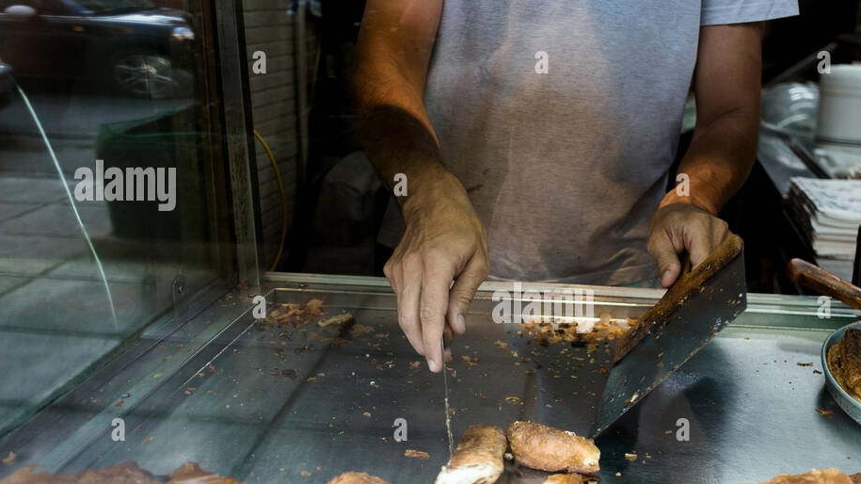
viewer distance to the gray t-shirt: 1.27 m
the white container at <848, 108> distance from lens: 2.19 m
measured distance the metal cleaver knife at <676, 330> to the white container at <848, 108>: 1.49 m
